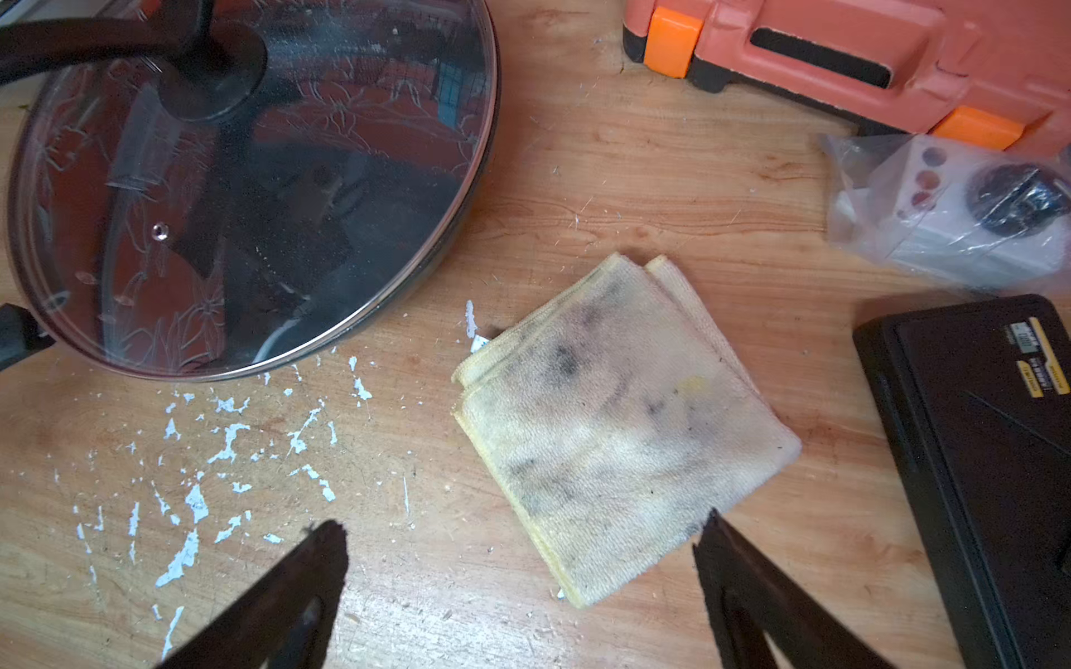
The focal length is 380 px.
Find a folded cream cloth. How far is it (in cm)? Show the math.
Location: (621, 428)
Opposite edges: (507, 497), (732, 348)
Span in pixels = sqrt((732 - 507)^2 + (497 - 348)^2) = 270 px
True span: about 16.5 cm
Distance from the camera = focal length * true span / span in pixels = 380 * 16.5 / 270 = 23.2 cm
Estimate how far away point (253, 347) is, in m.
0.199
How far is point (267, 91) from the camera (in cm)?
21.4
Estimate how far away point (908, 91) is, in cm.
21.9
